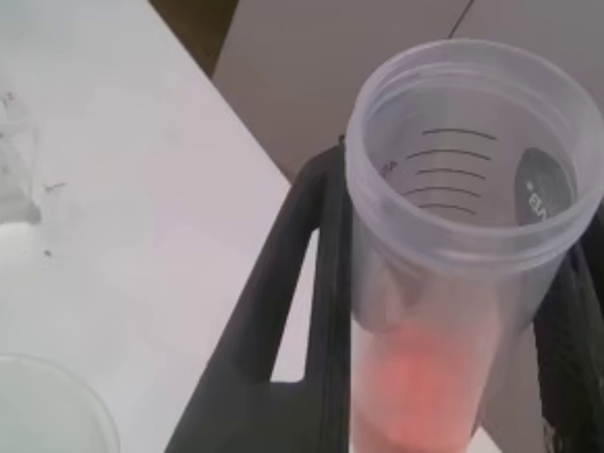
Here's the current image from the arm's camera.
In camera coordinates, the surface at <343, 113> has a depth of 140.3 cm.
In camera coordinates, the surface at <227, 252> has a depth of 42.7 cm.
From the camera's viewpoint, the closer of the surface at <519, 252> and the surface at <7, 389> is the surface at <519, 252>.
